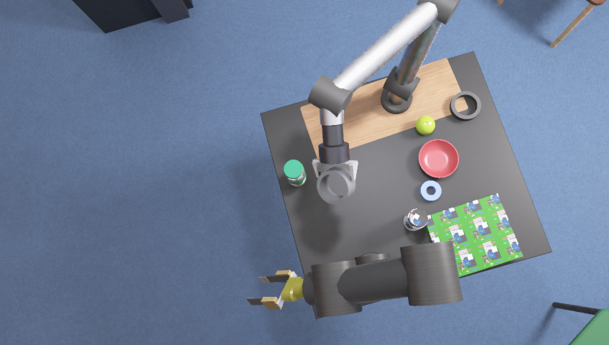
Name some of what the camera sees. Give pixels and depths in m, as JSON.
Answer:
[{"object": "box", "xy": [475, 234], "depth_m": 1.506}, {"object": "jar", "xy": [294, 172], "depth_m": 1.481}]

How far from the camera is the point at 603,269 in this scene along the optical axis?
2.330 m

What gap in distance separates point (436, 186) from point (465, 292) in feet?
3.406

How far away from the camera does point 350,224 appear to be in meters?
1.578

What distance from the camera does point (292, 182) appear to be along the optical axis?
153.2 cm

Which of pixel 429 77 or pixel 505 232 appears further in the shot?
pixel 429 77

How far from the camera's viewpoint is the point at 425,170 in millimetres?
1572

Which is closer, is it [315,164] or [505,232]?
[315,164]

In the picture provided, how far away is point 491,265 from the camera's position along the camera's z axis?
1.483 m

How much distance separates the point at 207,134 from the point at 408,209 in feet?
4.669

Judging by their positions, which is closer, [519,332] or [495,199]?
[495,199]

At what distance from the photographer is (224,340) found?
7.854ft

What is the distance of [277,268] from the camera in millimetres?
2447

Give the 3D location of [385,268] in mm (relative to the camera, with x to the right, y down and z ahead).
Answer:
(170, 202, 985)

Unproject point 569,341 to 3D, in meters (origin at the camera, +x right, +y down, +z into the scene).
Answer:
(1.292, 0.820, 2.276)

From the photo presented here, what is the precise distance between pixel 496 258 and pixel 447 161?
351mm

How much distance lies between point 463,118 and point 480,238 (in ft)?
1.340

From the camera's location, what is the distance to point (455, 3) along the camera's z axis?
1.165 meters
